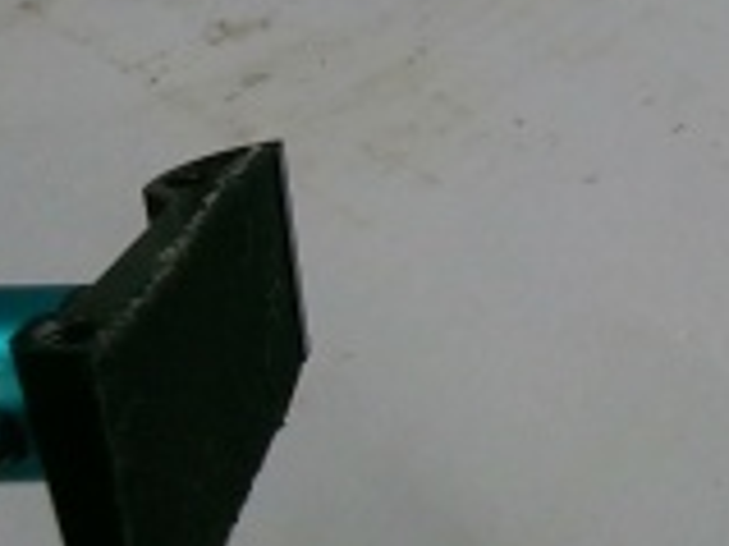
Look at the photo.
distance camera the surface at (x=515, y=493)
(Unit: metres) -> 0.195 m
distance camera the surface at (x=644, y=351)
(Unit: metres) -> 0.214 m
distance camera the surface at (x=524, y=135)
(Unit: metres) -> 0.273 m
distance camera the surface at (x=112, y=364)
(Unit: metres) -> 0.077 m
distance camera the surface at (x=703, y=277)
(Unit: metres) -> 0.225 m
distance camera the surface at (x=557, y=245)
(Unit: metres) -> 0.241 m
